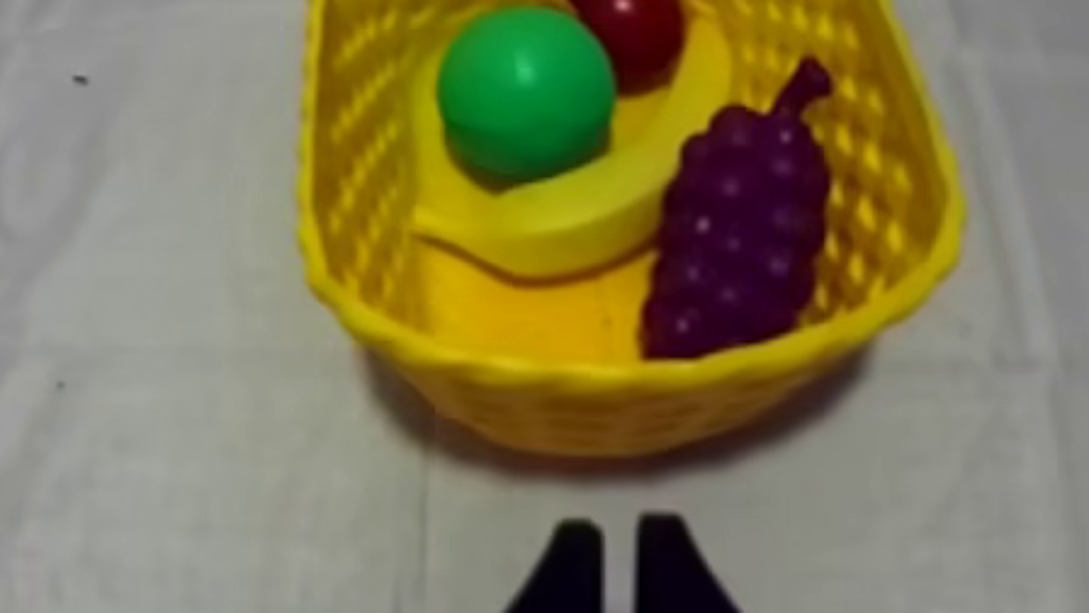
In a coordinate system for this image where y increases upward, would the green fruit at 523,88 get a lower y value than the banana?
No.
If you crop this photo from the top edge downward, is the green fruit at 523,88 the last of the two to be cut away, compared with the banana?
No.
